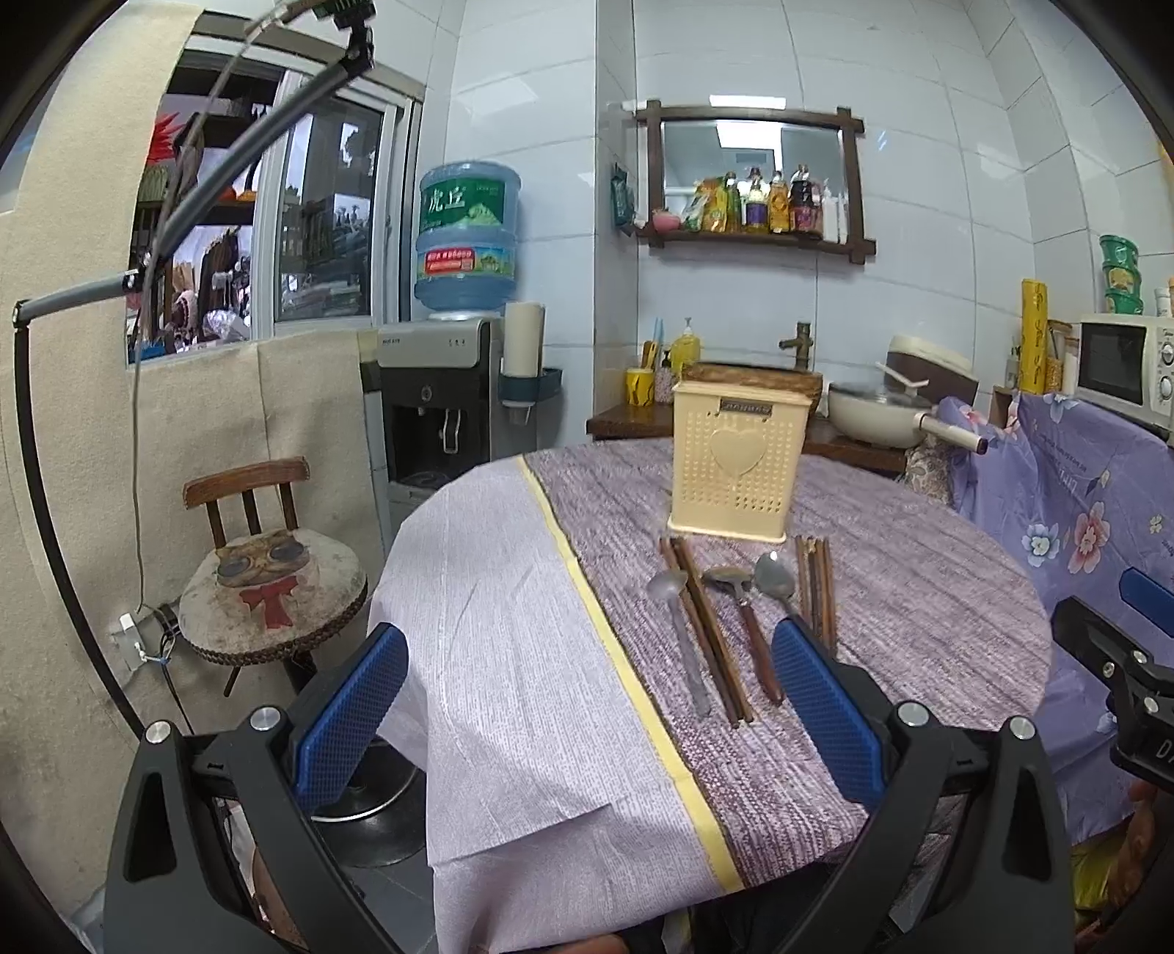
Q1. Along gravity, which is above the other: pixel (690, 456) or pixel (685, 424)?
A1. pixel (685, 424)

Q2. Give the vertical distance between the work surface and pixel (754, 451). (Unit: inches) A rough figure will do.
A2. 4

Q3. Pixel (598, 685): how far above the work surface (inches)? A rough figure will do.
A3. 0

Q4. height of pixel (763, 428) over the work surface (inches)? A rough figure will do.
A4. 5

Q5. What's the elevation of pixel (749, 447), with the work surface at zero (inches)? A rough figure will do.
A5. 4

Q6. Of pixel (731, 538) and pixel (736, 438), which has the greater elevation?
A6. pixel (736, 438)

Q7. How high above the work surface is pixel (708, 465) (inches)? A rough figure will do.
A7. 3

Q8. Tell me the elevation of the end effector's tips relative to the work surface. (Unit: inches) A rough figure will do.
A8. 5

